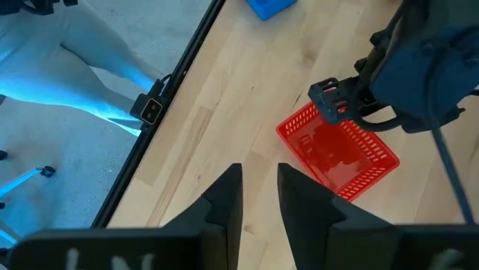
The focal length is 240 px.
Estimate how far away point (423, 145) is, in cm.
39.9
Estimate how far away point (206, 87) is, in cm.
50.5
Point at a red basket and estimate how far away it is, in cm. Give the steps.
Location: (346, 157)
Edge pixels: (304, 106), (370, 186)
Apparent span = √((370 − 304)² + (186 − 106)²) = 104 px
True span ≈ 16.1 cm
Distance from the camera = focal length × true span / apparent span = 240 × 16.1 / 104 = 37.2 cm
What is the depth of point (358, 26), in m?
0.47
